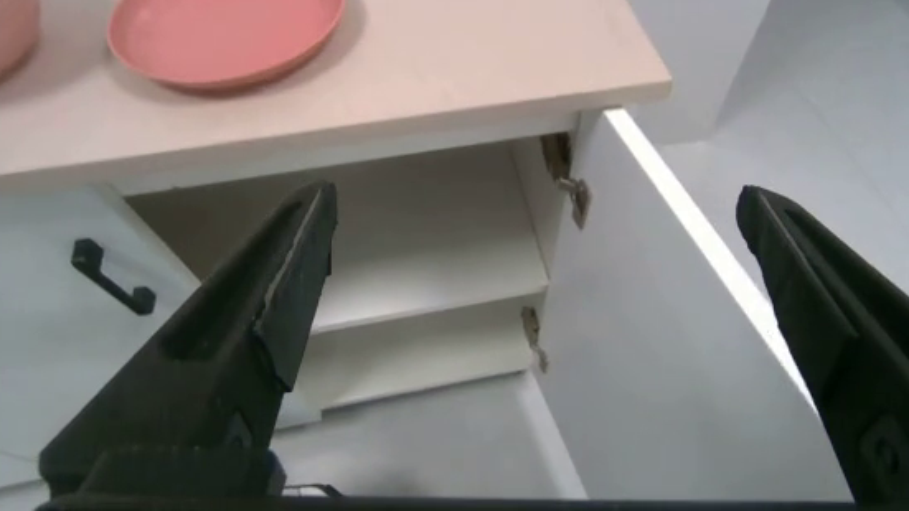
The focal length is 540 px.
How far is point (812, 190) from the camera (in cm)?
132.0
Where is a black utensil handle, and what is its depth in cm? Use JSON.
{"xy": [86, 256], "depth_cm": 40.3}
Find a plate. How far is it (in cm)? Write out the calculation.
Location: (226, 18)
Edge pixels: (113, 18), (339, 18)
Span in pixels = 339 − 113 = 226 px
Real span ≈ 15.8 cm
Depth = focal length × real span / span in pixels = 540 × 15.8 / 226 = 37.8 cm
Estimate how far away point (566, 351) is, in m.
0.71
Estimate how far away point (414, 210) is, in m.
0.76
